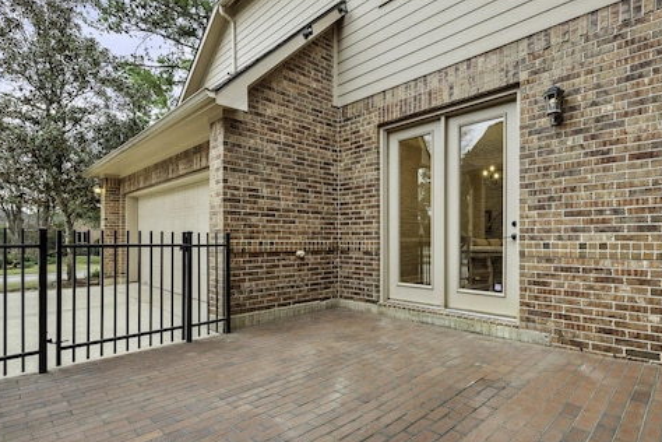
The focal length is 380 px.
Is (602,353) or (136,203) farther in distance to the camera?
(136,203)

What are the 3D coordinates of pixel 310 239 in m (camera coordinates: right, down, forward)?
(-0.25, 0.27, 5.29)

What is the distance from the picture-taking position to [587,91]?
320cm

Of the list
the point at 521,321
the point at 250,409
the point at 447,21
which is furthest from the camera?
the point at 447,21

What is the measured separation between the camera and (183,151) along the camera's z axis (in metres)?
6.48

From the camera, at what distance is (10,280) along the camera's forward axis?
9.75 meters

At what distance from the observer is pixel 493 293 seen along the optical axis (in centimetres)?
388

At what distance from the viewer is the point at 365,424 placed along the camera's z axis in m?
2.06

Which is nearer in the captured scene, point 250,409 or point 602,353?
point 250,409

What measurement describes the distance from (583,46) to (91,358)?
508 cm

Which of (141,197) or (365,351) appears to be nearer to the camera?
(365,351)

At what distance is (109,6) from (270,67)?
9119 millimetres

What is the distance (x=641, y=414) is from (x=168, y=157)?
718 cm

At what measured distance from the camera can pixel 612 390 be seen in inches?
91.3

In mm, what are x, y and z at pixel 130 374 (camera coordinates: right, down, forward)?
(-1521, 1184, 3045)

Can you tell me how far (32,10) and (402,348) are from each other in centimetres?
1081

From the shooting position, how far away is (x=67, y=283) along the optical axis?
9.57 meters

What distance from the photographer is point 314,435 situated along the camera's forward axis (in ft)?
6.49

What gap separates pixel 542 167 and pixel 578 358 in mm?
1715

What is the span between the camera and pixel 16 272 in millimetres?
12638

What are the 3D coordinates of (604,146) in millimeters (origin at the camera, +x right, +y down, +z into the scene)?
(2311, -627, 3066)

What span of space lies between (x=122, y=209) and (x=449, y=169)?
8301 mm

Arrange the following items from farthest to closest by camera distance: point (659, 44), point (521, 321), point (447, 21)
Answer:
point (447, 21) → point (521, 321) → point (659, 44)
